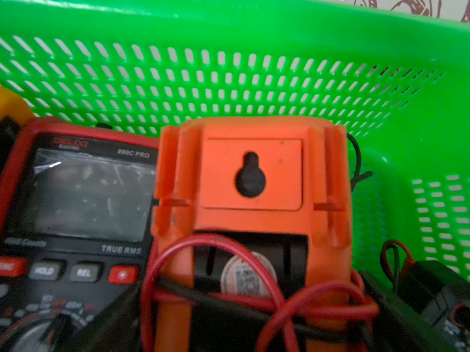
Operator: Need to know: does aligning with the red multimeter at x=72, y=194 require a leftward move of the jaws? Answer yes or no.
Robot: Yes
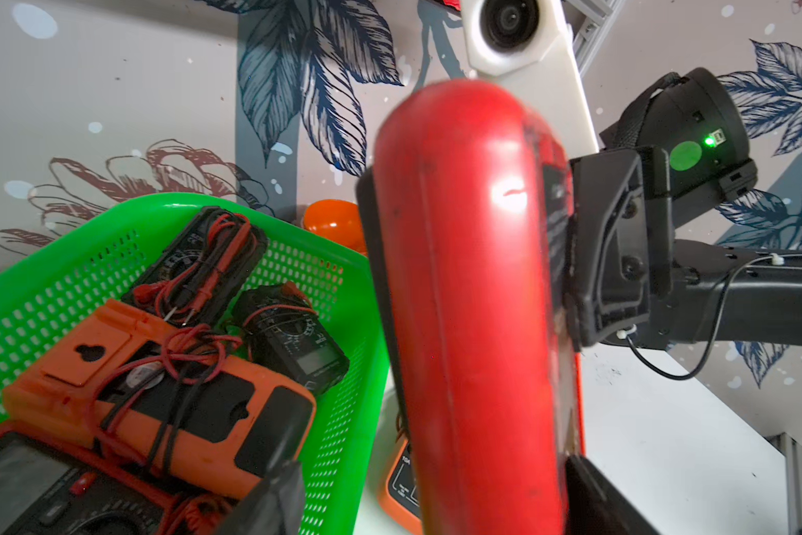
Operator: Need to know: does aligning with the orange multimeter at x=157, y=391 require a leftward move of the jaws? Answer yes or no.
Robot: Yes
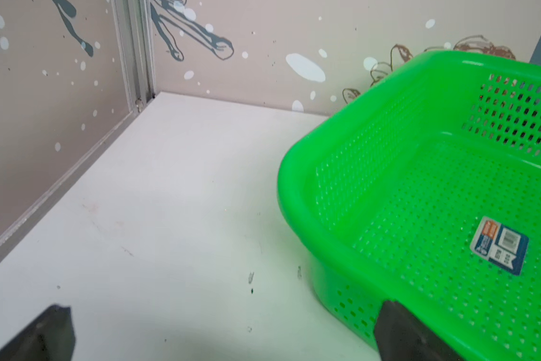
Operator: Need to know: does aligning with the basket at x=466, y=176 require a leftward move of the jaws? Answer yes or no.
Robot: No
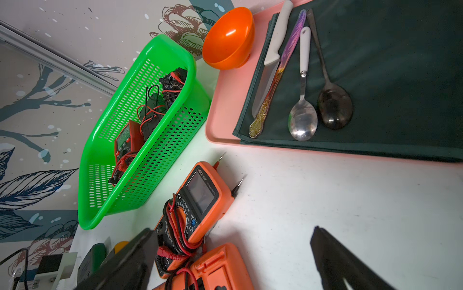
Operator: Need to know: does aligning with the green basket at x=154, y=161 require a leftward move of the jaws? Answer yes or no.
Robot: Yes
